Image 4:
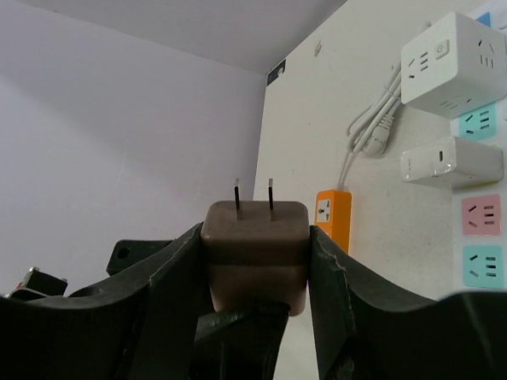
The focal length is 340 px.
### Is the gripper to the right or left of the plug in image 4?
left

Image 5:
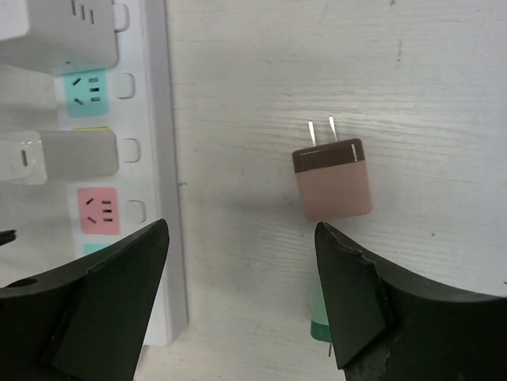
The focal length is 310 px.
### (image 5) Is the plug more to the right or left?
right

